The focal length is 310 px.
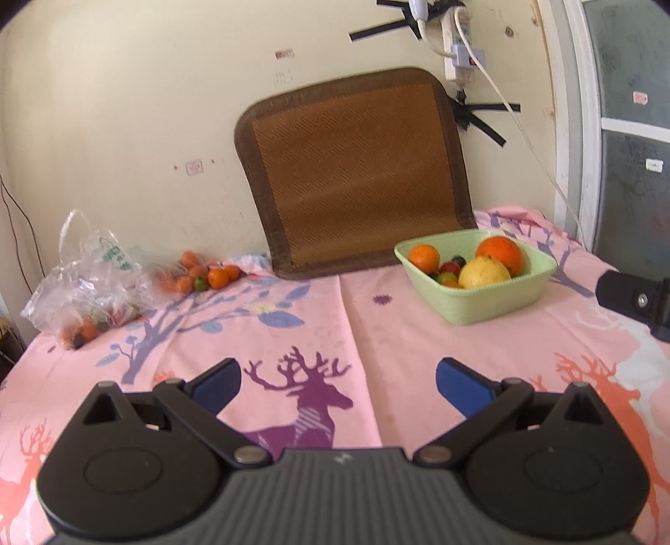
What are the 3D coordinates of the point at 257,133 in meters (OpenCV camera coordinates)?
(-0.146, -0.265, 0.473)

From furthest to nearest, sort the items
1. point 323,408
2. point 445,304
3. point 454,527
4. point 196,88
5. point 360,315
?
point 196,88
point 360,315
point 445,304
point 323,408
point 454,527

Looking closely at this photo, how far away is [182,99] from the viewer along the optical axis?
43.6 centimetres

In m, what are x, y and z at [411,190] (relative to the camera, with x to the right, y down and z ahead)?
(0.123, -0.176, 0.530)

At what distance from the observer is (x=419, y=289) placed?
15.05 inches

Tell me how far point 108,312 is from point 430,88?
67.7 centimetres

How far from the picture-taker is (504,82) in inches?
18.09

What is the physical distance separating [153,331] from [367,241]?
391 millimetres

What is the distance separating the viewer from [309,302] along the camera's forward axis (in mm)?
422

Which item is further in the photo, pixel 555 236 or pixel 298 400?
pixel 555 236

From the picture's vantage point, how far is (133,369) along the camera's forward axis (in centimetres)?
32.0

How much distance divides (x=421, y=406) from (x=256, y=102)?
20.50 inches

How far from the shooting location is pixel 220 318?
414mm

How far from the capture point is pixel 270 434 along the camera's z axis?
23.1cm

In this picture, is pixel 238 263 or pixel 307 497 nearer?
pixel 307 497

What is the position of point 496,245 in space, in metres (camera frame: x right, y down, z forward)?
(0.194, -0.055, 0.358)

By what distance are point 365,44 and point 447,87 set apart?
0.550 ft

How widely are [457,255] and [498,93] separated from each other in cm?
27.3

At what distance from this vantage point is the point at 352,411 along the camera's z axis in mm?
245

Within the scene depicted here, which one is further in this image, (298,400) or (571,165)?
(571,165)

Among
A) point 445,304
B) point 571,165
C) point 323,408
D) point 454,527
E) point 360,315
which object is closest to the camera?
point 454,527

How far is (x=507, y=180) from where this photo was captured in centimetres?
55.6

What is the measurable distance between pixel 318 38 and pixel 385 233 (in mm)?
385
